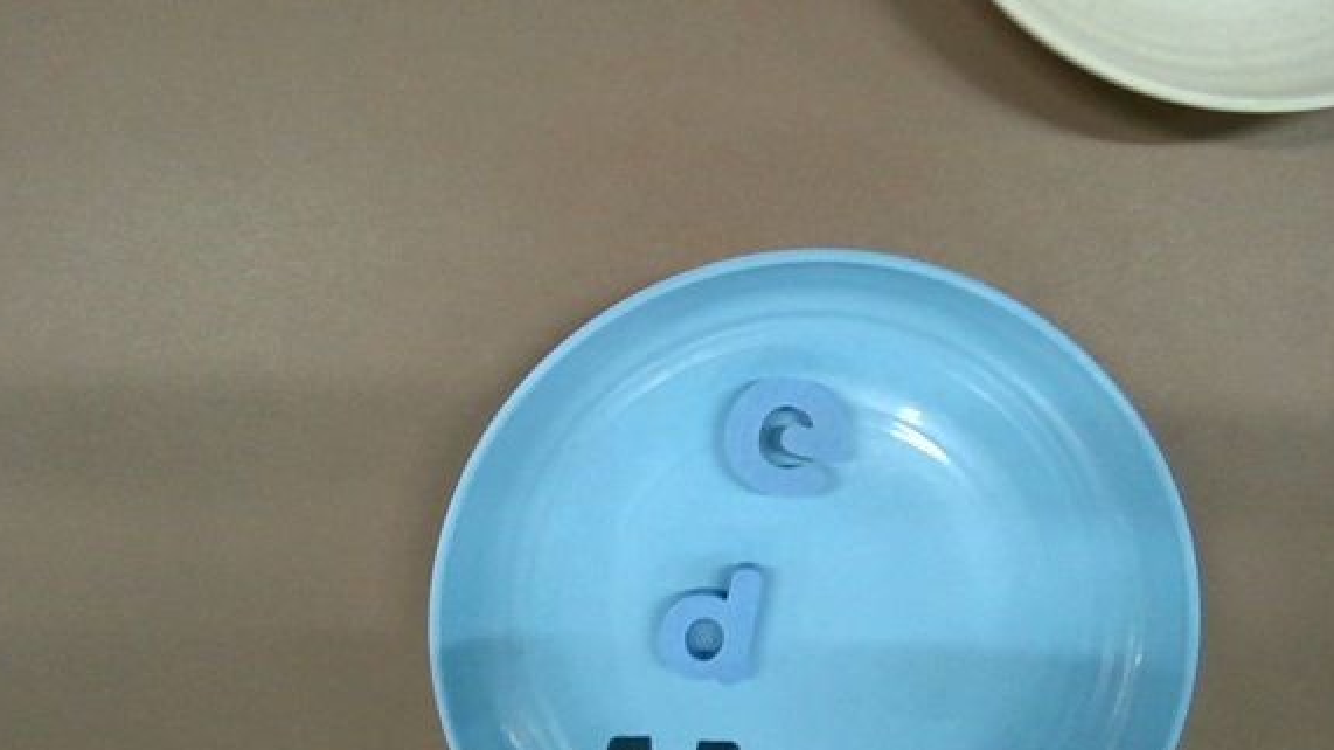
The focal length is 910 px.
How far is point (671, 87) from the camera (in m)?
0.24
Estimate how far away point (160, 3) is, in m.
0.24
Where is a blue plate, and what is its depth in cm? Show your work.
Location: (818, 508)
Edge pixels: (452, 504), (1196, 630)
Apparent size = sqrt((1196 - 452)^2 + (630 - 504)^2) = 755 px
Real size ≈ 19.4 cm
Depth = focal length * real size / apparent size = 910 * 19.4 / 755 = 23.4 cm
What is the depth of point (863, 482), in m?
0.25
